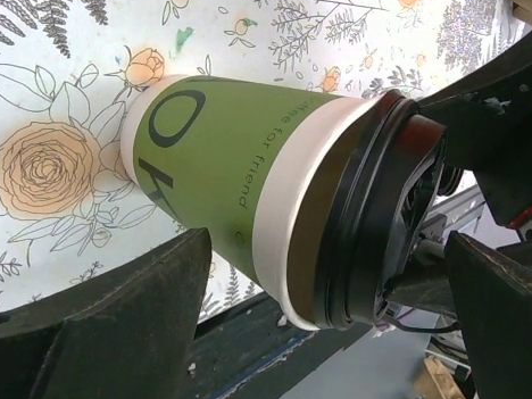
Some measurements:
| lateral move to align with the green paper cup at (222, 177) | left by 3.5 cm |
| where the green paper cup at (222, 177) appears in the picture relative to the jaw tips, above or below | above |
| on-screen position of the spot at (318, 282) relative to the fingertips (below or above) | below |
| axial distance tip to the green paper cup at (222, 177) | 1.4 cm |
